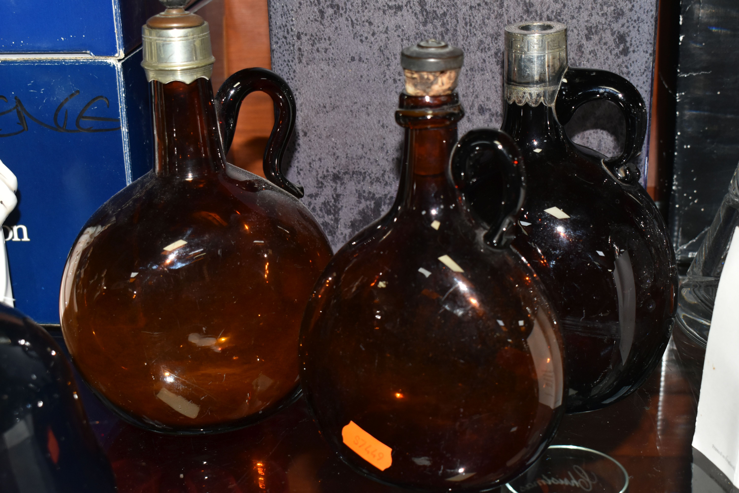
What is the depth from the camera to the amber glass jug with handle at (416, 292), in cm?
65.4
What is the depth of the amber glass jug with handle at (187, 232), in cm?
70.7
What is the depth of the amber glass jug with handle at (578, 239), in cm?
71.9
